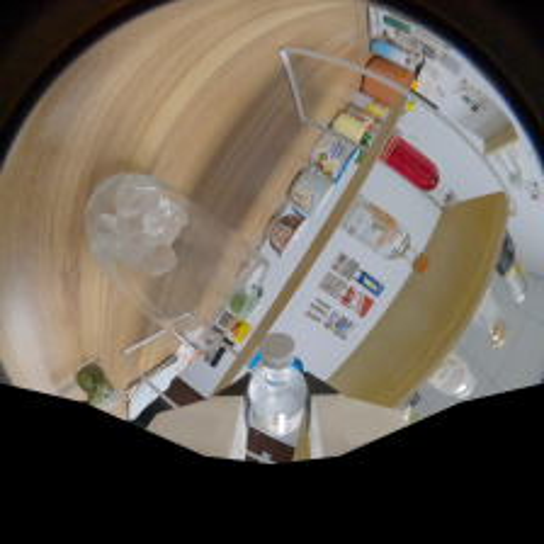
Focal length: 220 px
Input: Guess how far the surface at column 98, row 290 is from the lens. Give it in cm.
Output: around 15.9 cm
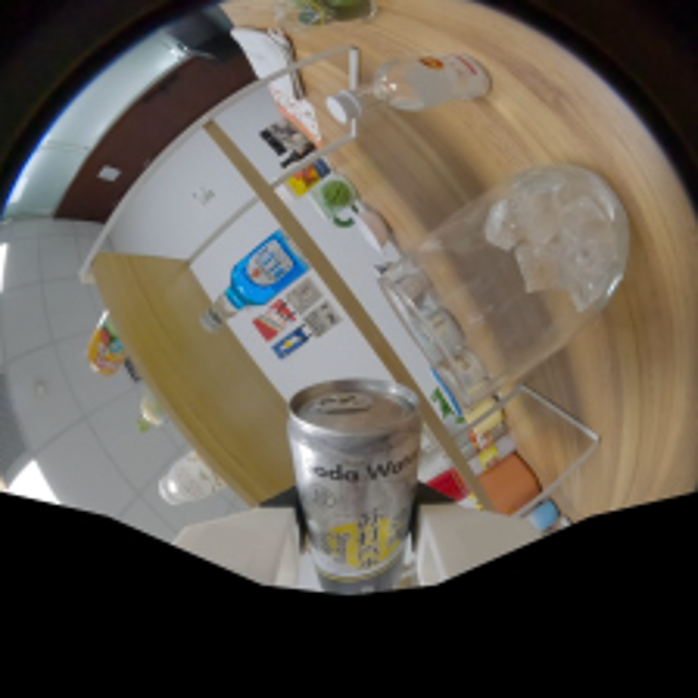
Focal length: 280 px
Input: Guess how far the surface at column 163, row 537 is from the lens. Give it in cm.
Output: around 99.8 cm
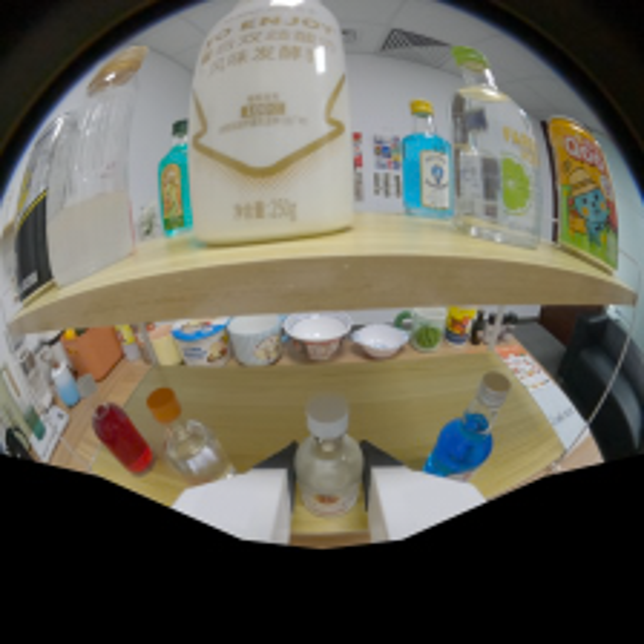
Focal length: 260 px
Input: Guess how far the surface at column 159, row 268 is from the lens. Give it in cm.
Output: around 4.6 cm
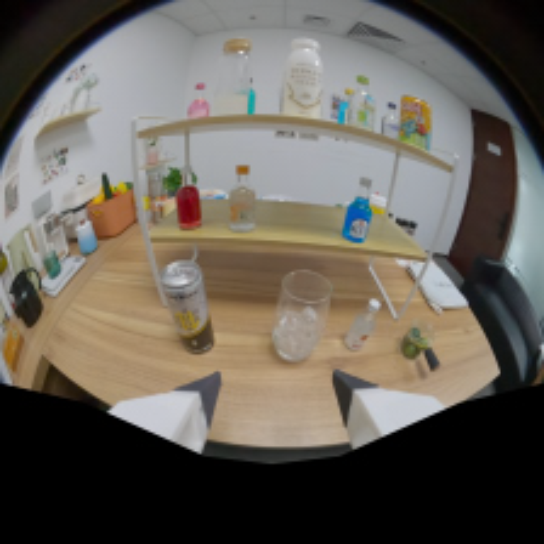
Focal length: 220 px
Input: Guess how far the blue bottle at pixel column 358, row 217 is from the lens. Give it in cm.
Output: around 28.4 cm
